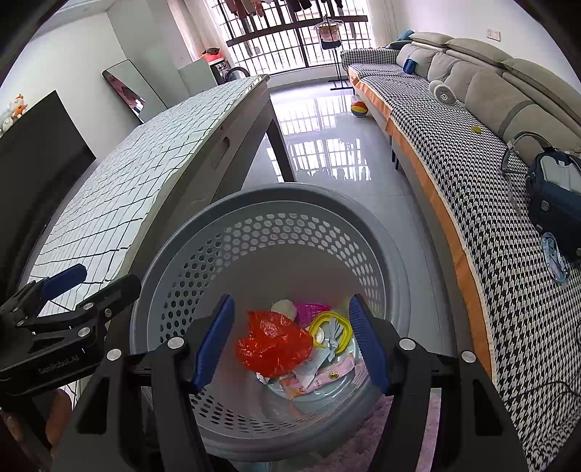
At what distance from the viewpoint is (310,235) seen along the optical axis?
0.267 metres

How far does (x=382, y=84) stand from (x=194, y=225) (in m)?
1.563

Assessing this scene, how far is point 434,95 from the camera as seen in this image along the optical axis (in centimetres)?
85.0

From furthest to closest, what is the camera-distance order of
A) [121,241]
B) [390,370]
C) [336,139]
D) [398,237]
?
[336,139] → [398,237] → [121,241] → [390,370]

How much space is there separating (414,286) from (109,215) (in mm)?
987

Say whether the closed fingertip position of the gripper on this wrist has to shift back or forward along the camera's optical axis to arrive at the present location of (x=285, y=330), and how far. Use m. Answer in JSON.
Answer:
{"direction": "forward", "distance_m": 0.131}

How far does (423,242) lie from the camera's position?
2.981 ft

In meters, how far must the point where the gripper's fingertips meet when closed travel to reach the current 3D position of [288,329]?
0.151

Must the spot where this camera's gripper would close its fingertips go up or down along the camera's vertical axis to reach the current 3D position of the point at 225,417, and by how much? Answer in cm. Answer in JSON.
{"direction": "down", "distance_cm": 12.5}

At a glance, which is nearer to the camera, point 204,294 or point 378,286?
point 378,286

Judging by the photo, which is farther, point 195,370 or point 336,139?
point 336,139

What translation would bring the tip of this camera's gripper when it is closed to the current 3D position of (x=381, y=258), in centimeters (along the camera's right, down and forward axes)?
(6.5, -2.8, 2.6)

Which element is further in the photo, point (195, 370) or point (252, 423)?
point (252, 423)

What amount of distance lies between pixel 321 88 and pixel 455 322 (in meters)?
3.320

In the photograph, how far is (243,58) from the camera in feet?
8.755

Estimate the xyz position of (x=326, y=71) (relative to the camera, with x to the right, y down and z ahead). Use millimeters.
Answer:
(552, -2812, 2714)

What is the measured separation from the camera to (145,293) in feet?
0.666

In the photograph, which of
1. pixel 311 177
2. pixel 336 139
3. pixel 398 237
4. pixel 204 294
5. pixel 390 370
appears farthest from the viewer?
pixel 336 139

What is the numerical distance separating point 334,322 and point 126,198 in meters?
0.416

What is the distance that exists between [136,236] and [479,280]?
64.7 cm

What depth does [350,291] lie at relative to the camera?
10.26 inches

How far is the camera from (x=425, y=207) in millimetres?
764

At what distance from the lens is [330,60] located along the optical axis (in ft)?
8.808

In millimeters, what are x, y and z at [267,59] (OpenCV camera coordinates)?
(-399, -3133, 2719)

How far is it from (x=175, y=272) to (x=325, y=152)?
153.3cm

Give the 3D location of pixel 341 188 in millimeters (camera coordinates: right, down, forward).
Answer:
(291, -346, 1264)

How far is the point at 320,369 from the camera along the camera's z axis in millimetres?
315
